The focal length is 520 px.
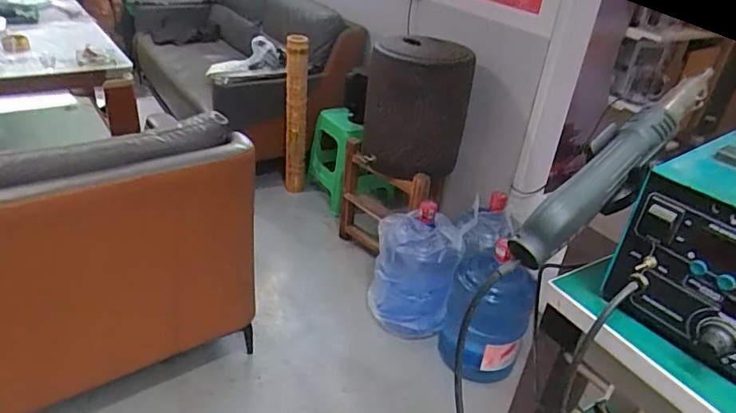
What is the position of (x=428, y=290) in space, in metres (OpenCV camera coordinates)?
(0.200, 0.280, 1.723)

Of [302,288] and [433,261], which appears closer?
[433,261]

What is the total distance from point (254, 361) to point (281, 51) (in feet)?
4.640

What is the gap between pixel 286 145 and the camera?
2584 millimetres

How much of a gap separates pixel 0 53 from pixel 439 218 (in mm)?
1808

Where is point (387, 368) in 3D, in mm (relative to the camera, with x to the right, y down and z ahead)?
(65, 539, 1720)

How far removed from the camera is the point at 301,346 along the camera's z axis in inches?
70.59

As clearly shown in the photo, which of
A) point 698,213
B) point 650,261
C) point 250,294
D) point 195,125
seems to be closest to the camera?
point 698,213

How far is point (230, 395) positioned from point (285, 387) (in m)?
0.170

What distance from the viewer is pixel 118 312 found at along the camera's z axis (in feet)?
4.930

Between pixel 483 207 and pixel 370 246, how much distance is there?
1.915 ft

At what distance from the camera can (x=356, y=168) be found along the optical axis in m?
2.156

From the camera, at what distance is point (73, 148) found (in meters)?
1.187

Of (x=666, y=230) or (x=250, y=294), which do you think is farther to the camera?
(x=250, y=294)

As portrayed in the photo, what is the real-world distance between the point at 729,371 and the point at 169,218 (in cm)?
123.9

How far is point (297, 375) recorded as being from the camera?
168.6cm

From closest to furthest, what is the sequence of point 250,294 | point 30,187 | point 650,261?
point 650,261, point 30,187, point 250,294

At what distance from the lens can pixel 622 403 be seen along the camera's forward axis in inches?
28.74

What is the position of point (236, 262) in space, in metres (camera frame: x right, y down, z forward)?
(-0.376, 0.161, 1.486)

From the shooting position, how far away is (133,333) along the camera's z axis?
153.7 centimetres

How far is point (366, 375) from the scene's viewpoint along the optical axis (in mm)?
1694

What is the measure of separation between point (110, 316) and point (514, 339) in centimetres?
120.4

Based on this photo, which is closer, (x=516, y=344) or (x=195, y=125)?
(x=195, y=125)
